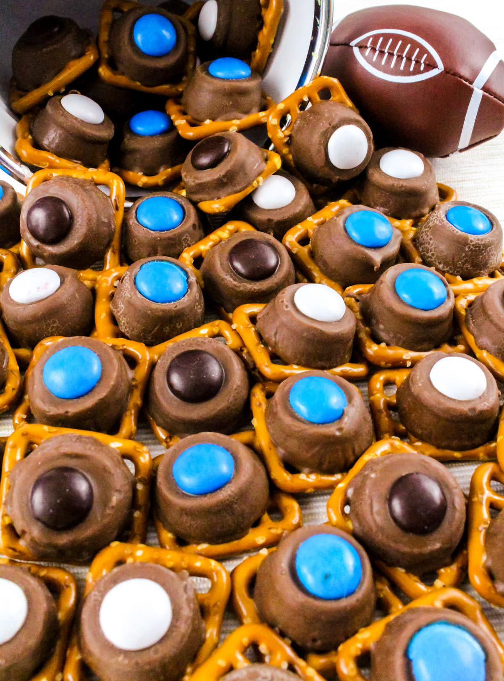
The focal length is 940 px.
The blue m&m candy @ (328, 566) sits 6.9 in from the camera.
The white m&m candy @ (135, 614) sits 6.6 in from the camera.
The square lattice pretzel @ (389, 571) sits 7.3 in from the camera.
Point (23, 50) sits 9.8 in from the camera.
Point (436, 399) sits 7.8 in from the camera.
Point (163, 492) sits 7.5 in from the camera.
